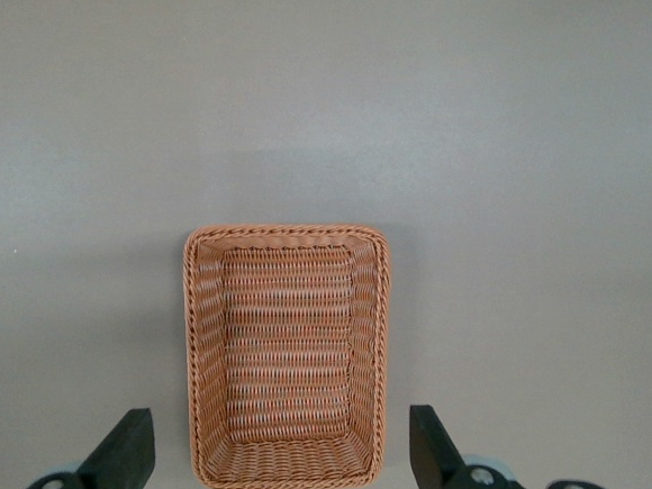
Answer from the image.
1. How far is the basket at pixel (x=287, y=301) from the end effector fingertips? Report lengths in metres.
0.405 m
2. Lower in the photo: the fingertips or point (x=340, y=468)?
point (x=340, y=468)
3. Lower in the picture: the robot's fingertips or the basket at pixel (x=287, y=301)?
the robot's fingertips
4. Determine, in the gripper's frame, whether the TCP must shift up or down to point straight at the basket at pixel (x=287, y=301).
down
